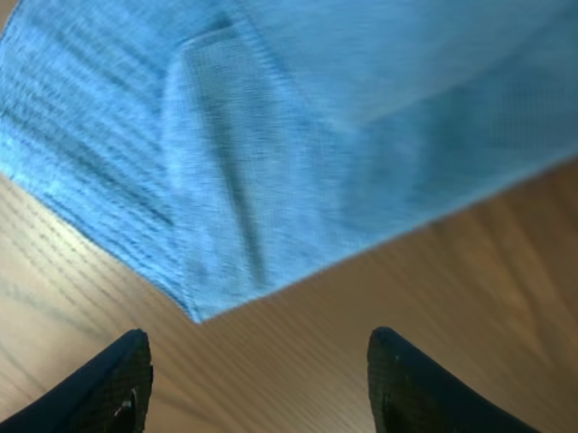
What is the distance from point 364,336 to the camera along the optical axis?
0.719ft

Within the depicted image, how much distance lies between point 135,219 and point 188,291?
4.6 centimetres

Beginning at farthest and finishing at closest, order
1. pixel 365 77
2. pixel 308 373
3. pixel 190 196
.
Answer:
pixel 308 373 → pixel 190 196 → pixel 365 77

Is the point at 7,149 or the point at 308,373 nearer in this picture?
the point at 7,149

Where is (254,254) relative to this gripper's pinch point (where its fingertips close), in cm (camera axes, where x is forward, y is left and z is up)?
(9.5, 0.8, 1.6)

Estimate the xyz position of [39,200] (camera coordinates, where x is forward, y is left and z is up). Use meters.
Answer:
(0.191, 0.129, 0.008)

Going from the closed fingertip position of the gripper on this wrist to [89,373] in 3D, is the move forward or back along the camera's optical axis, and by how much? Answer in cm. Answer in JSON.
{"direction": "back", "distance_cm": 2.7}

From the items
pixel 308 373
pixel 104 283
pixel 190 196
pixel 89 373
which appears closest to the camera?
pixel 89 373

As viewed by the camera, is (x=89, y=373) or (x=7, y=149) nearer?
(x=89, y=373)

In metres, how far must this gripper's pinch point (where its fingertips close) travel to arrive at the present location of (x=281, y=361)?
0.143

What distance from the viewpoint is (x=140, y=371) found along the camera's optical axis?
0.086m

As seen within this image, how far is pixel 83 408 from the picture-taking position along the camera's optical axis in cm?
5.8

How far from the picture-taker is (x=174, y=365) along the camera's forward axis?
0.232 meters

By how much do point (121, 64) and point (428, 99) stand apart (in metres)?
0.131

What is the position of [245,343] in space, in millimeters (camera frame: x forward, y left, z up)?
(224, 26, -73)

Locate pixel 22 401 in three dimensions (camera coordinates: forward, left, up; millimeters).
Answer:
(251, 183, -127)

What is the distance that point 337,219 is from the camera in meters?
0.184

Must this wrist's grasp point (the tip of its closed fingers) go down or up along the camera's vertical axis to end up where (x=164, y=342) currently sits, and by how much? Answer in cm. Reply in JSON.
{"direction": "down", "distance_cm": 4.0}

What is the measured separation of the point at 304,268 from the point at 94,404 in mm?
139

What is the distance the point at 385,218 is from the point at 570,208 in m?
0.083

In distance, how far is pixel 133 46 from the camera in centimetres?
16.0

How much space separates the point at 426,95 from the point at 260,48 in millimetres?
70

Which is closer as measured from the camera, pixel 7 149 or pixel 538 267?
pixel 7 149

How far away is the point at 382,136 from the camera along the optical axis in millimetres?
171

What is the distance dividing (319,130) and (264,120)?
0.024 m

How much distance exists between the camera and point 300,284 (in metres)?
0.207

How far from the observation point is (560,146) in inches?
6.71
